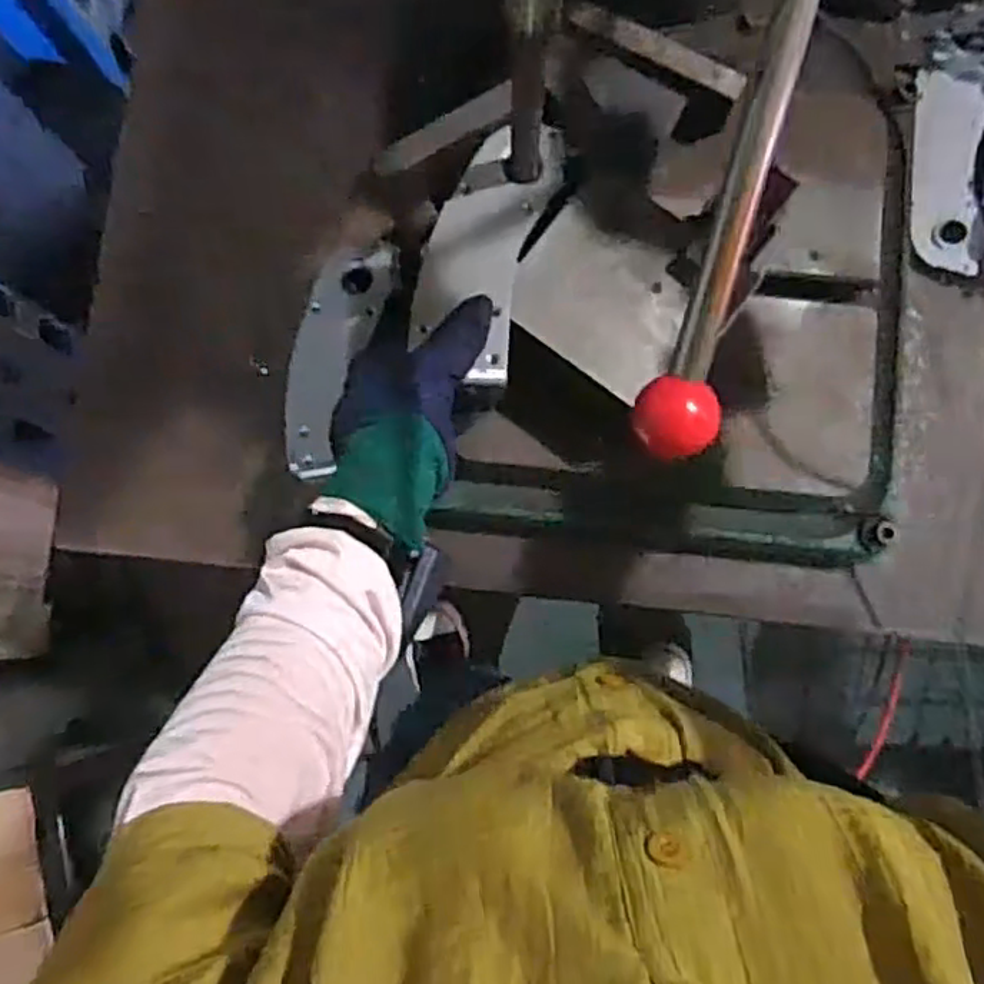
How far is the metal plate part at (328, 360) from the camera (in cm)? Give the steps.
Edges: (380, 243), (303, 481)
Physical size ≈ 18.6 cm
Size in pixels = sqrt((380 - 303)^2 + (481 - 243)^2) = 250 px
Focal length ≈ 850 px
Depth = focal length * physical size / size in pixels = 850 * 18.6 / 250 = 63.2 cm
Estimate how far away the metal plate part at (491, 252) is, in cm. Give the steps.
Edges: (543, 124), (472, 385)
Physical size ≈ 16.8 cm
Size in pixels = sqrt((543 - 472)^2 + (385 - 124)^2) = 270 px
Depth = focal length * physical size / size in pixels = 850 * 16.8 / 270 = 52.9 cm
